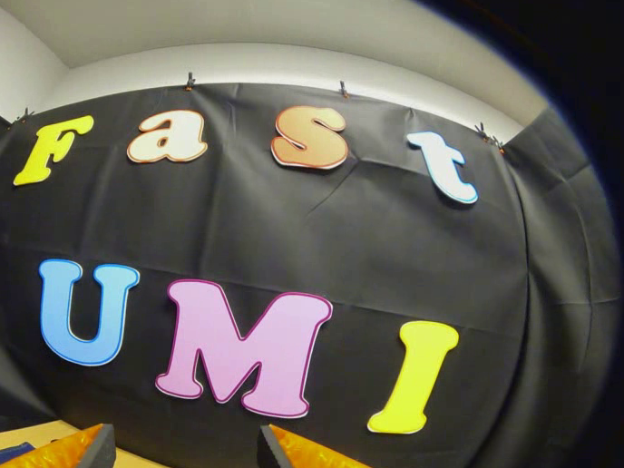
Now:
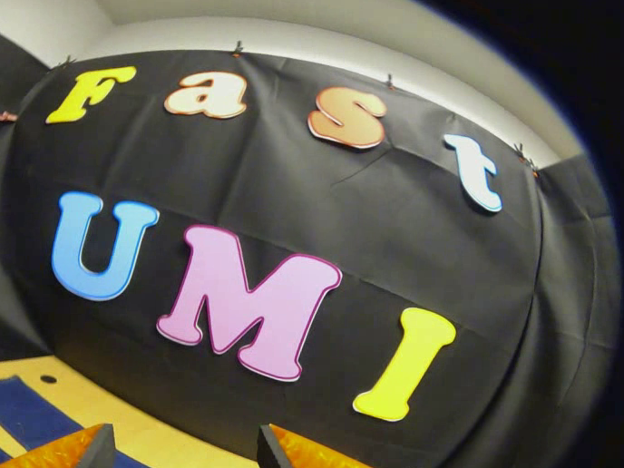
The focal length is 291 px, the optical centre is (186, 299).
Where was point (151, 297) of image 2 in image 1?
[145, 357]
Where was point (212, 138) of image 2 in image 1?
[179, 184]
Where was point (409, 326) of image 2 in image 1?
[410, 341]
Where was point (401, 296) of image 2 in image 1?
[396, 313]
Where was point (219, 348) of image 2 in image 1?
[222, 398]
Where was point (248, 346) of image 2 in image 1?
[250, 391]
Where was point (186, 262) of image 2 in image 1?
[174, 319]
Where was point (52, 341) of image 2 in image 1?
[56, 407]
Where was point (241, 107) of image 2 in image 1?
[203, 146]
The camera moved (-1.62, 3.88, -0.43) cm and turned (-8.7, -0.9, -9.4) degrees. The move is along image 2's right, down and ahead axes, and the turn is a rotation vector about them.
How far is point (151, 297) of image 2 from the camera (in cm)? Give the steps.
In image 1: (145, 357)
Lens distortion: too large to triangulate
Depth by eye ≈ 73.7 cm
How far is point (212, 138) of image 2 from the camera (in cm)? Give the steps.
In image 1: (179, 184)
Lens distortion: too large to triangulate
Depth by eye ≈ 64.6 cm
